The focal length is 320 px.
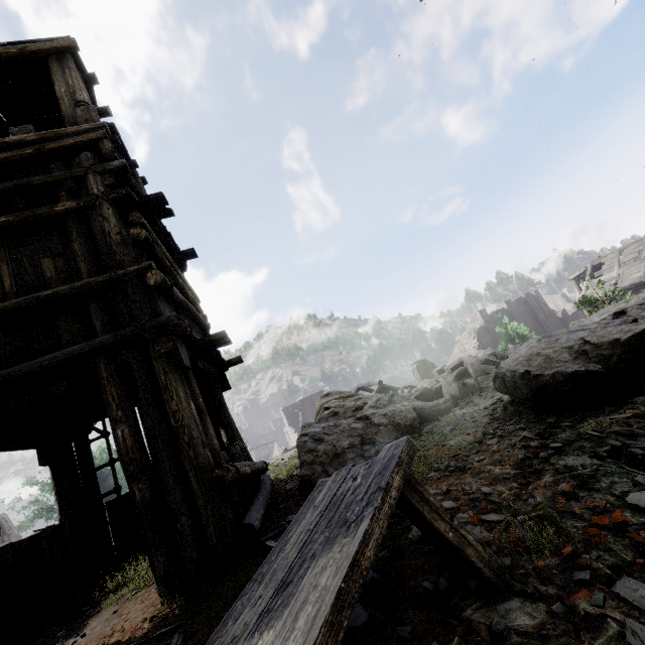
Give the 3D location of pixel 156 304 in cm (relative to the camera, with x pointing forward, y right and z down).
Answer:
(429, -220, -23)

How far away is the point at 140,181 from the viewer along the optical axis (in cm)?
827

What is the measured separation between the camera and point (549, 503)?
228cm

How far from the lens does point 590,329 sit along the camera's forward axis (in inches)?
178

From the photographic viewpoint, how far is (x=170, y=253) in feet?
24.3

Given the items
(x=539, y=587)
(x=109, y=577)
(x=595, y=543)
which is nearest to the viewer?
(x=539, y=587)

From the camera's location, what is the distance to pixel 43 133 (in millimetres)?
4934

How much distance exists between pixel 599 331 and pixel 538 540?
11.5 feet

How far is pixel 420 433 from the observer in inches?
224

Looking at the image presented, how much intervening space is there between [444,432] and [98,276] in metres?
5.40

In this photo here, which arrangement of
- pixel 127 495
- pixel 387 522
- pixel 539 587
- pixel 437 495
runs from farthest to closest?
pixel 127 495 → pixel 437 495 → pixel 539 587 → pixel 387 522

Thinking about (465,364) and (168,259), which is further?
(465,364)

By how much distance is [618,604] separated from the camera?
1445 mm

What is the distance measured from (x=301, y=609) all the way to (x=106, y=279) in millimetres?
4391

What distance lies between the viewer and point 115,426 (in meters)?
3.76

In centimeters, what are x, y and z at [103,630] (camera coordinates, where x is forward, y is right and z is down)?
(335, -228, 320)

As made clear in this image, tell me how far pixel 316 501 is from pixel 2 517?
2637cm

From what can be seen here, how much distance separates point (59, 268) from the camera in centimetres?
444

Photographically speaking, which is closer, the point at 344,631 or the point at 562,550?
the point at 344,631

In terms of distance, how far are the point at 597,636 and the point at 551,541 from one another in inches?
22.8

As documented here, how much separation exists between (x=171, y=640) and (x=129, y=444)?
2128 millimetres

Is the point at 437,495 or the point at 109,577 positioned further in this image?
the point at 109,577

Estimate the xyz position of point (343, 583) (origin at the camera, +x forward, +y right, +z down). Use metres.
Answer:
(1.31, 0.08, 1.06)
